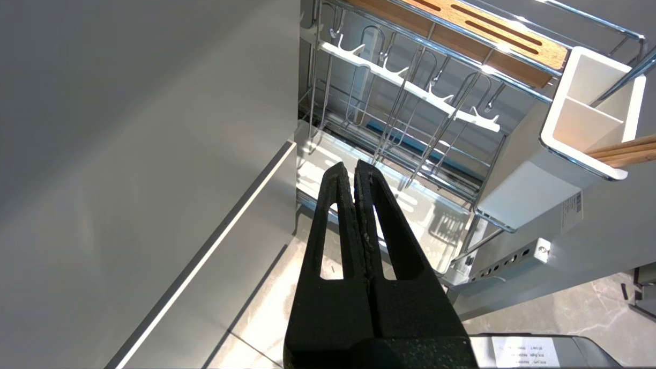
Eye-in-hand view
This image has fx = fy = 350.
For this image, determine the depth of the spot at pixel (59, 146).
roughly 0.177 meters
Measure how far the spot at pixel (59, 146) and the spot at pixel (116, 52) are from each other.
roughly 0.057 meters
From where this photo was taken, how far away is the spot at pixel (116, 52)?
roughly 0.179 meters
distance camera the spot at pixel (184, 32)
roughly 0.213 meters
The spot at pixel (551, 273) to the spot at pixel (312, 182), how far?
roughly 0.454 meters
